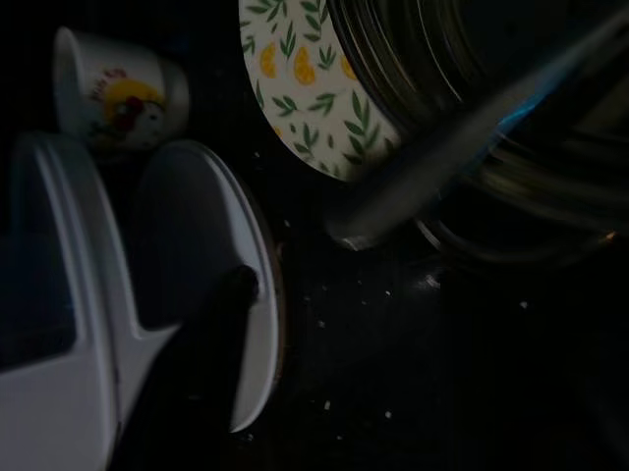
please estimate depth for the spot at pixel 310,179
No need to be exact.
23 centimeters, roughly.
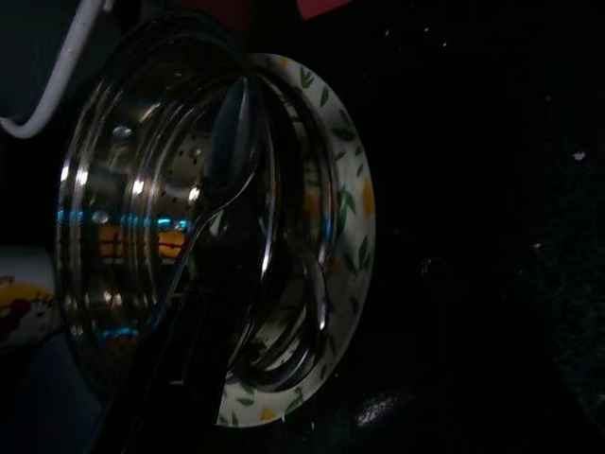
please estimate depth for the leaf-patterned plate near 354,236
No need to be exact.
14 centimeters, roughly.
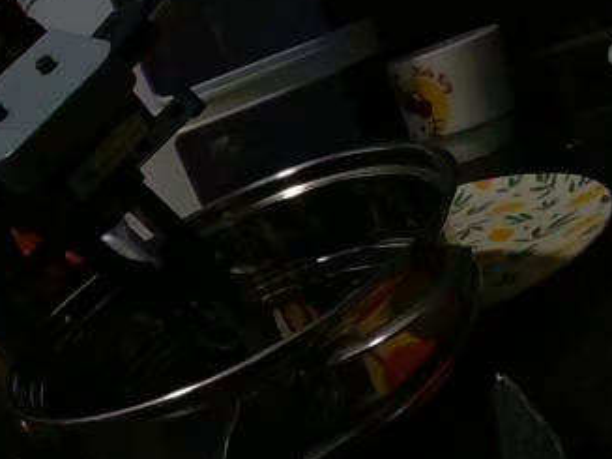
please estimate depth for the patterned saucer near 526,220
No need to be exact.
38 centimeters, roughly.
